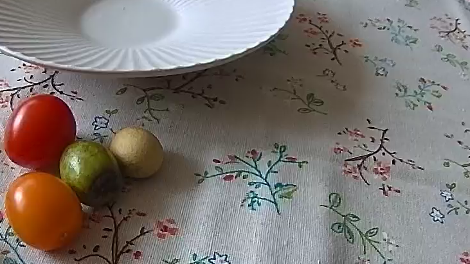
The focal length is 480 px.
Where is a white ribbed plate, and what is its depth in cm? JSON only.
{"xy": [9, 10], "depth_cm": 26.7}
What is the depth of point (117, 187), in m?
0.214
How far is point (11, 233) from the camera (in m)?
0.205
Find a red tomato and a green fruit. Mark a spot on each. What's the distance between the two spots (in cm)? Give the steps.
Red tomato: at (40, 130), depth ≈ 21.3 cm
Green fruit: at (90, 172), depth ≈ 20.5 cm
Gap in the image plane ≈ 3.3 cm
Depth gap = 21.3 - 20.5 = 0.8 cm
Total distance = √(gap in the image plane² + depth gap²) = √(3.3² + 0.8²) = 3.4 cm
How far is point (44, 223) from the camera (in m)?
0.190
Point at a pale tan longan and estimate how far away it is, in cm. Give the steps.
Pixel: (136, 151)
Edge pixels: (124, 128), (152, 175)
Apparent span = √((152 - 124)² + (175 - 128)²) = 55 px
Actual span ≈ 2.6 cm
Distance = focal length · actual span / apparent span = 480 · 2.6 / 55 = 22.7 cm
